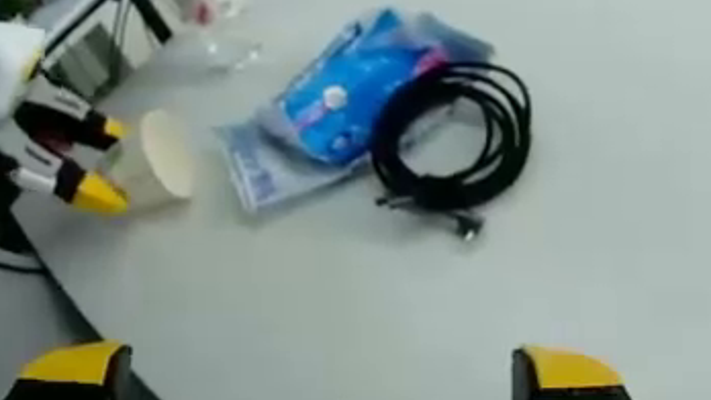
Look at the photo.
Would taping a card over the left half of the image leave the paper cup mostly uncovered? No.
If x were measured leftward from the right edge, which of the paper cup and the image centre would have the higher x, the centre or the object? The object.
